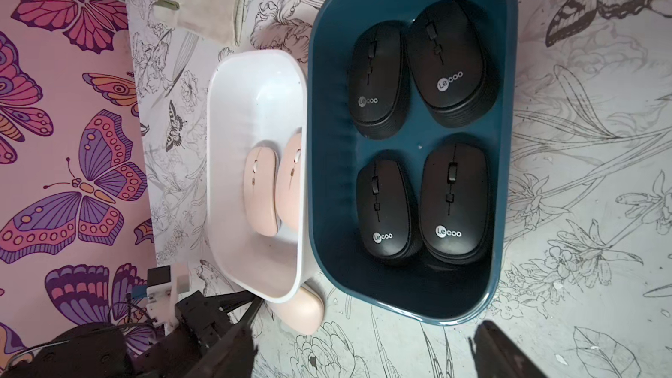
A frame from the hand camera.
**Question:** For someone facing the lens head-on, which arm, left or right, could reach the blue box at [440, 293] without crossing their body?
**Answer:** left

**Question:** If this photo were printed as a transparency, would the black mouse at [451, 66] appear on the right or left when viewed face-down?
**Answer:** left

**Question:** In a per-half count of items, which half's total, left or right, does the black mouse not add to?
**Answer:** left

